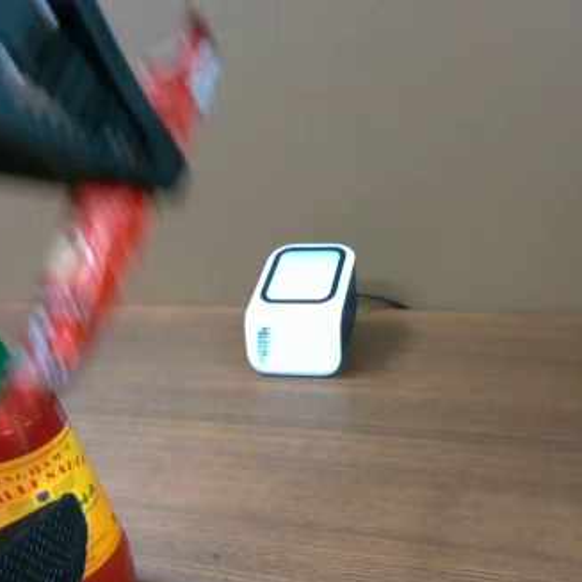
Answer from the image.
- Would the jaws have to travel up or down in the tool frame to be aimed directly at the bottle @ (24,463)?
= down
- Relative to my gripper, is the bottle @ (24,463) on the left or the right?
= left
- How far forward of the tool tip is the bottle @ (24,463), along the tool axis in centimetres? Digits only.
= 12.2
